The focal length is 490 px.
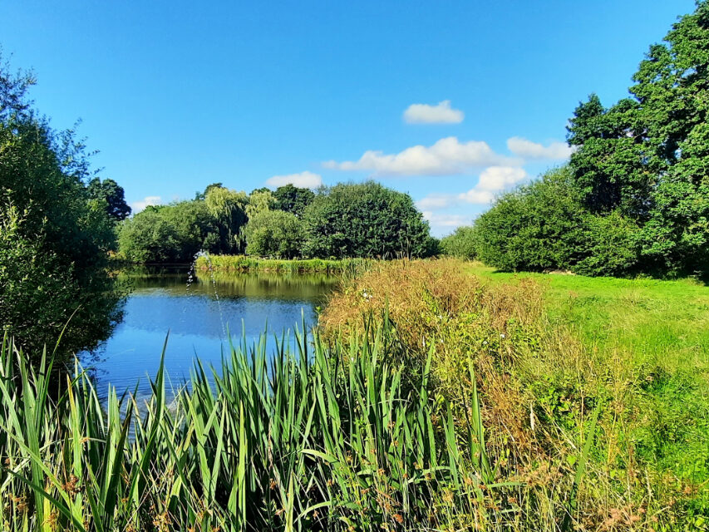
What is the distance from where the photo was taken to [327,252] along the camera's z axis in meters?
49.0

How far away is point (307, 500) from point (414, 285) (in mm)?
7822

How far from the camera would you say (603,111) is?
30.0 metres

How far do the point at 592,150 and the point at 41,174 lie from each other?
83.8ft

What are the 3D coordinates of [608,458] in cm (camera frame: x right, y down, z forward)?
(140, 110, 305)

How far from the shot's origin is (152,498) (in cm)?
248

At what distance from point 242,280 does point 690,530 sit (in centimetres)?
3766

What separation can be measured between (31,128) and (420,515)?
15077mm

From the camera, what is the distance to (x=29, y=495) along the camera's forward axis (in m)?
2.17

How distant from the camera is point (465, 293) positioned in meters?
10.1

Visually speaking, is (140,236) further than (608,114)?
Yes

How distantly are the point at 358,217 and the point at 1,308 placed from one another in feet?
132

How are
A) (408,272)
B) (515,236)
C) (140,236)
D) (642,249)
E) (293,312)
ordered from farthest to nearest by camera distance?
(140,236) → (515,236) → (642,249) → (293,312) → (408,272)

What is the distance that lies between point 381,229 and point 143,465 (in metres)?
45.9

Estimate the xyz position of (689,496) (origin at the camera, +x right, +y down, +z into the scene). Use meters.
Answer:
(2.08, 1.47, 3.50)

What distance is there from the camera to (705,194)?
67.5 ft

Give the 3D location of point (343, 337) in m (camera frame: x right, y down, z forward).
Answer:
(-0.27, 1.24, 8.59)

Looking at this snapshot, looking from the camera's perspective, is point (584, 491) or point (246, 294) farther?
point (246, 294)

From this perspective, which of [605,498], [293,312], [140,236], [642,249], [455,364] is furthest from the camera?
[140,236]

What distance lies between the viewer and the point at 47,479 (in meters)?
2.11

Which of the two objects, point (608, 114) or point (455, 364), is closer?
point (455, 364)

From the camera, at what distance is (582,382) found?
560cm

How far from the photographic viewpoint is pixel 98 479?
224cm
